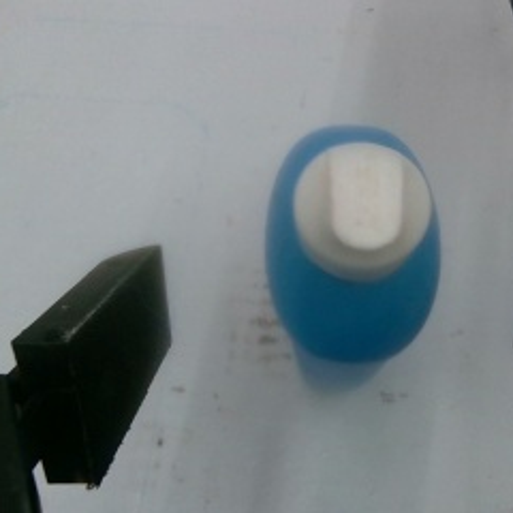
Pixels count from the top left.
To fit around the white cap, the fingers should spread 32 mm.
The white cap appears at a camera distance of 101 mm.
